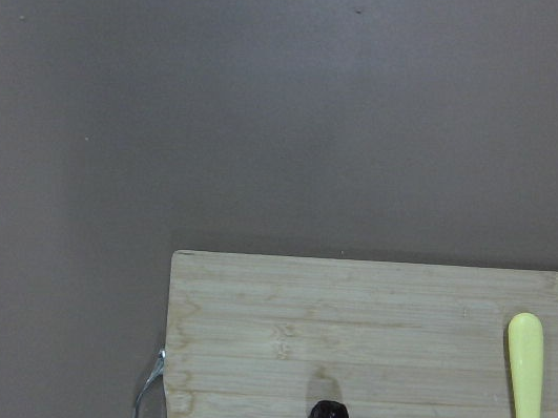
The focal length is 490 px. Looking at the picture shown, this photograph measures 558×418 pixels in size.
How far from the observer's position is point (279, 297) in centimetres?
30.7

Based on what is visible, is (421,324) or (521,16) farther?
(521,16)

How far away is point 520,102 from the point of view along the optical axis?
0.331 metres

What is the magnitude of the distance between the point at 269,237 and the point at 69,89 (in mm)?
166

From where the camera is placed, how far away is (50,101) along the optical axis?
1.077ft

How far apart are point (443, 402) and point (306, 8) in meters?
0.275

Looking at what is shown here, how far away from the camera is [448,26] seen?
334 mm

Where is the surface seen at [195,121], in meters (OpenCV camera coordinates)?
(-0.056, -0.059, 0.328)

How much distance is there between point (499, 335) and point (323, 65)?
0.693ft

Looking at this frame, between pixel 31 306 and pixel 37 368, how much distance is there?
4.0 centimetres

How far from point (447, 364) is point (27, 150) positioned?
1.006 ft

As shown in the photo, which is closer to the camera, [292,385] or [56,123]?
[292,385]

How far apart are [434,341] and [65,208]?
25.5cm

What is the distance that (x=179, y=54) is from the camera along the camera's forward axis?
33.1 centimetres

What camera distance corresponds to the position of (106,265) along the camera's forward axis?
0.321 m

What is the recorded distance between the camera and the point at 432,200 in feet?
1.070

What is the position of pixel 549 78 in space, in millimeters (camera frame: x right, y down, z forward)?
(185, -90, 332)

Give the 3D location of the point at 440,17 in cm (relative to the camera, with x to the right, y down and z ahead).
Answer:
(11.1, -13.1, 33.5)

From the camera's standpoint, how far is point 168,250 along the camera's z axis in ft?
1.057

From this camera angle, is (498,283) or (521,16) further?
(521,16)

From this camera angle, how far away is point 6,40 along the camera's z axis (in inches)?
13.02
